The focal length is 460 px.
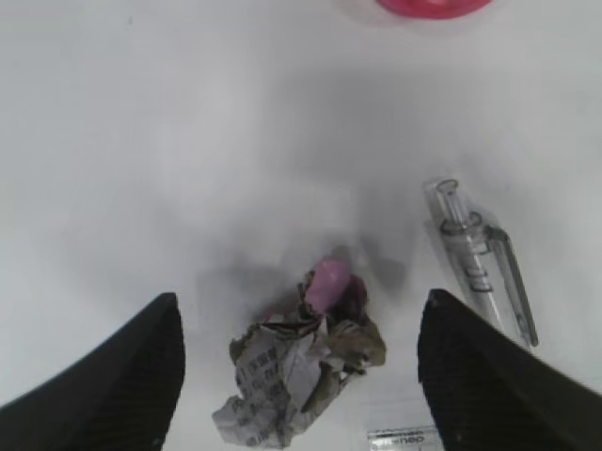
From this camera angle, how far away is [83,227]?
129mm

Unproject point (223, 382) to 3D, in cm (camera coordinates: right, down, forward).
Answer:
(-2.6, 5.7, 15.0)

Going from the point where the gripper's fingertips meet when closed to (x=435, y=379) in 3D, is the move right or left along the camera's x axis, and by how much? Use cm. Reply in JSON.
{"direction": "right", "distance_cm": 3.2}

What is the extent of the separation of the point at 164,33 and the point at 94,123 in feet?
0.096

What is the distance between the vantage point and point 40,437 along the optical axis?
0.205ft

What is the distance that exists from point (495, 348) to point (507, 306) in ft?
0.138

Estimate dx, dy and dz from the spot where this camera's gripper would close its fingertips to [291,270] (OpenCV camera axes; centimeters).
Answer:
(-0.2, -0.7, 1.2)

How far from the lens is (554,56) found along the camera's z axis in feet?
0.359

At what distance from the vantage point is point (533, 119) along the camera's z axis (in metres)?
0.115

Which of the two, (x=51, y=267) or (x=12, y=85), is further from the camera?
(x=51, y=267)

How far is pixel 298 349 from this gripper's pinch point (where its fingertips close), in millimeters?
14

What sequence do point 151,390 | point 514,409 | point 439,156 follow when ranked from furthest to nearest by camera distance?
point 439,156 → point 151,390 → point 514,409

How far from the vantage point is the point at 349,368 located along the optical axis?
0.138 metres

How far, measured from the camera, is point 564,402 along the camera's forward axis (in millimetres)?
70

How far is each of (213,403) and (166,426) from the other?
0.049 metres

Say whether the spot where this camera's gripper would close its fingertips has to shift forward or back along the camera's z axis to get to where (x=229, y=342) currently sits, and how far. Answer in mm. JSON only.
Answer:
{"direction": "forward", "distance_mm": 22}

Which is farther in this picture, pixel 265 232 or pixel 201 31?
pixel 265 232

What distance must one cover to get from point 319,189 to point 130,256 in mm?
58

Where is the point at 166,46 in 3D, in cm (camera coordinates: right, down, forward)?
(-3.2, -3.8, 11.0)

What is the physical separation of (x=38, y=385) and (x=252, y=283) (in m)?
0.081

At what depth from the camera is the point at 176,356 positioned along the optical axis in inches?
4.42

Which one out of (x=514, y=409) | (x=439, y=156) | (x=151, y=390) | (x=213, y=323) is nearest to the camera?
(x=514, y=409)

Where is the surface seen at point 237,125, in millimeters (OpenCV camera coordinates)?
(-17, -21, 117)

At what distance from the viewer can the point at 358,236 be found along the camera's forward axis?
0.128 meters

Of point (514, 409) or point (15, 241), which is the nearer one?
point (514, 409)

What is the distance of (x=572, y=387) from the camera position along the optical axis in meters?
0.075

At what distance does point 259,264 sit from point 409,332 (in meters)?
0.050
